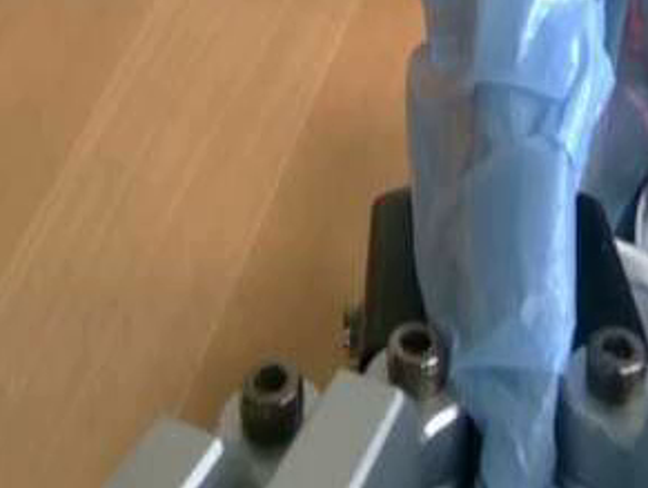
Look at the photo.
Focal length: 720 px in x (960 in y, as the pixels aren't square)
The estimated depth of the surface at (61, 114) from the camera is 53.6 cm.
Of the surface at (437, 328) and the surface at (50, 388), the shallower in depth is the surface at (437, 328).
In camera coordinates, the surface at (76, 63) has a depth of 54.9 cm.
Along the camera's viewing axis, the surface at (335, 330) is 46.1 cm out.
From the lens, the surface at (277, 275) is about 47.8 cm away.
Seen from the camera, the surface at (352, 186) lies at a depth of 49.2 cm.
The surface at (335, 330) and the surface at (352, 186) are 7.8 cm apart.
